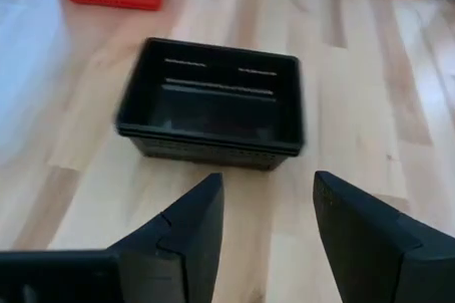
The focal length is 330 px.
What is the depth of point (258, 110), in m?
0.36
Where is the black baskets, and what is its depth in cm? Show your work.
Pixel: (210, 102)
Edges: (206, 162), (220, 48)
Size in the image = √((220 - 206)² + (162 - 48)²) = 115 px
Real size ≈ 11.7 cm
Distance from the camera = focal length × real size / size in the image = 330 × 11.7 / 115 = 33.6 cm
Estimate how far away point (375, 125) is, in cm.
37.9
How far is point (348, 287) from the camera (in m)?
0.08
